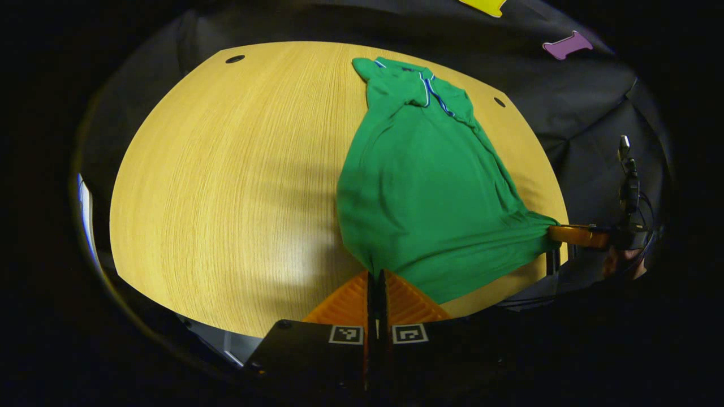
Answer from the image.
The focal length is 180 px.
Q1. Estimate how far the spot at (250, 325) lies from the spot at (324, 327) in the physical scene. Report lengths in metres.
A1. My estimate is 0.170 metres.

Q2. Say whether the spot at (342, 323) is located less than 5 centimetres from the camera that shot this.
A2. No

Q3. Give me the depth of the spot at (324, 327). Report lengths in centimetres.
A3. Somewhere near 6.2 centimetres.

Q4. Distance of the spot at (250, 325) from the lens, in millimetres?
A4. 137 millimetres or so.

